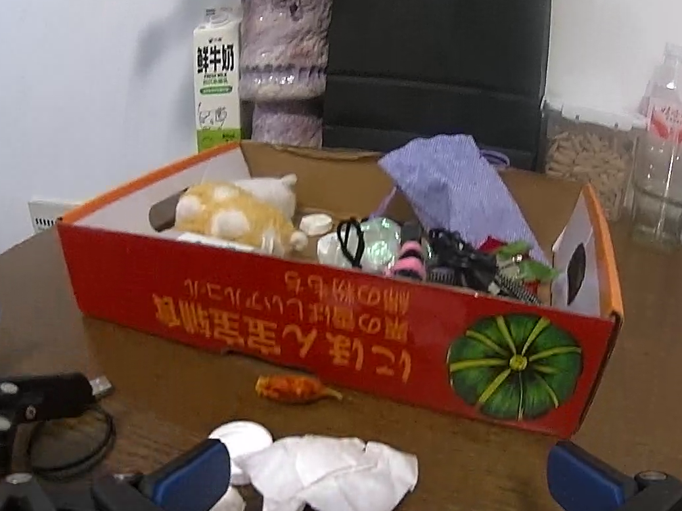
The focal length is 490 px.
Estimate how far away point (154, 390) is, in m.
0.240
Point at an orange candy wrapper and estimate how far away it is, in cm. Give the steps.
Position in the image: (294, 389)
Edges: (255, 389), (334, 389)
Apparent span = 334 - 255 = 79 px
Physical span: about 3.9 cm
Distance from the camera = focal length * physical span / apparent span = 490 * 3.9 / 79 = 24.2 cm
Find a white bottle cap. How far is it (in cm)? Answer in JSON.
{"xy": [242, 440], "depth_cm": 20.2}
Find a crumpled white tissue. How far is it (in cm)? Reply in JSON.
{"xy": [322, 479], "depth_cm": 17.4}
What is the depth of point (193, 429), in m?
0.218
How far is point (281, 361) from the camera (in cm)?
25.2
